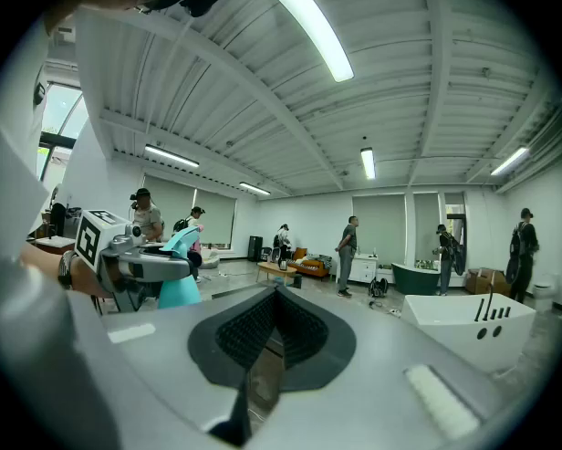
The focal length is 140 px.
**For pixel (389, 204) and pixel (241, 147), how much farther from the camera is the first?**
85cm.

**Is pixel (374, 179) in front of pixel (294, 214), as seen from the camera?**
Yes.

**From where this photo was taken, how far away is pixel (344, 270)?**
264cm.

**Compute the norm of the vector from pixel (294, 214) to pixel (344, 270).**
295cm.

**Of pixel (306, 137) and pixel (302, 117), is the latter farther from the camera?**
No.

